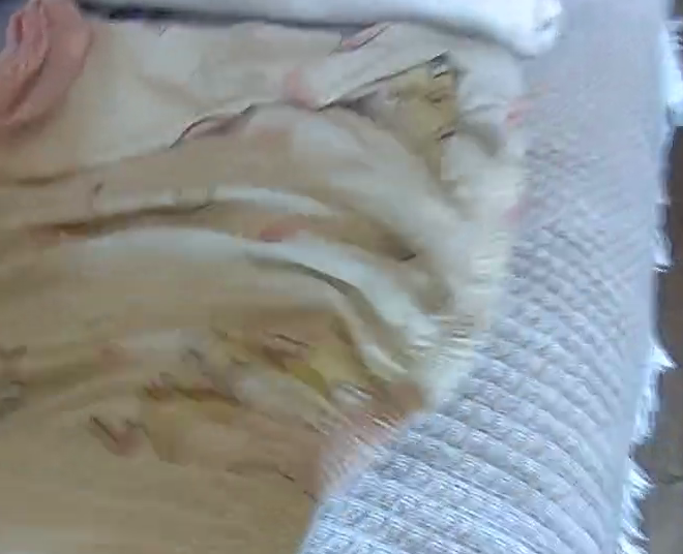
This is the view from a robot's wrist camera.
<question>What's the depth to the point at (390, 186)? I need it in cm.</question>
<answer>Roughly 31.1 cm.</answer>
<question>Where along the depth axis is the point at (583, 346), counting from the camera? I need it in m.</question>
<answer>Somewhere near 0.294 m.</answer>
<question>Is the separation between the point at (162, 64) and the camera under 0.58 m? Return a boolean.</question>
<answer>True</answer>
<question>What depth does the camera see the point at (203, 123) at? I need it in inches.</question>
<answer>Roughly 14.9 in from the viewpoint.</answer>
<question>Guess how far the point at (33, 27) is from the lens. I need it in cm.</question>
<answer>43.3 cm.</answer>
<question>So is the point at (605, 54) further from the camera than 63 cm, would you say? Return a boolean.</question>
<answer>False</answer>
